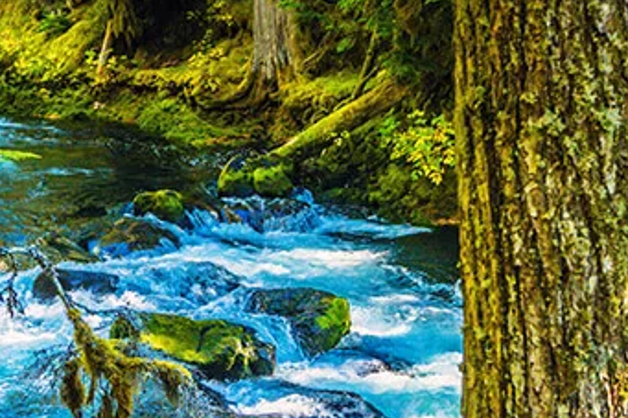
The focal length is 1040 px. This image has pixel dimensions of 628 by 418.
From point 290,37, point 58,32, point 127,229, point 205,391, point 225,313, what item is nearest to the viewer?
point 205,391

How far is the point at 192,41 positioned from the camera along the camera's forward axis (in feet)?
70.9

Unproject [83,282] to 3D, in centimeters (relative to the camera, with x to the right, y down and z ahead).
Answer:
(-266, 85, 1179)

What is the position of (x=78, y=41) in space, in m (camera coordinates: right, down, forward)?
(-5.32, -3.80, 23.21)

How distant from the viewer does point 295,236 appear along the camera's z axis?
14.5m

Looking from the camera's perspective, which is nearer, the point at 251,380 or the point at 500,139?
the point at 500,139

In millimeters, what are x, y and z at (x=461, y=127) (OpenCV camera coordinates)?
(392, -219, 2934)

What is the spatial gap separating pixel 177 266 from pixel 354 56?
6900mm

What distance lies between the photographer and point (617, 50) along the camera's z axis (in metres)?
2.77

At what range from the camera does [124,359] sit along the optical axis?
3572mm

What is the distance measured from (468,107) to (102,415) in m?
1.65

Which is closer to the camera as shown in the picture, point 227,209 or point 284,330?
point 284,330

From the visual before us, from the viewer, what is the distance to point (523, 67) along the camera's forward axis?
9.12 ft

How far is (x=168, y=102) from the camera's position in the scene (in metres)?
20.4

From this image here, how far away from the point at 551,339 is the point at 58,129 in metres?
18.5

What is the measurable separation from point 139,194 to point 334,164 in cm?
306

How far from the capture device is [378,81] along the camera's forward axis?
650 inches

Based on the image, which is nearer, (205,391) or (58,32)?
(205,391)

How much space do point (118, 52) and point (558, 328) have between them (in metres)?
20.5

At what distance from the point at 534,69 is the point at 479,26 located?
0.64ft

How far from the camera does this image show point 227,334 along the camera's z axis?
10.3m

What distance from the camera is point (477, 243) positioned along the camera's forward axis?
2.88 metres

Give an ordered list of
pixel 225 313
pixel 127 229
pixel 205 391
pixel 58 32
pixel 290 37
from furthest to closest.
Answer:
pixel 58 32, pixel 290 37, pixel 127 229, pixel 225 313, pixel 205 391
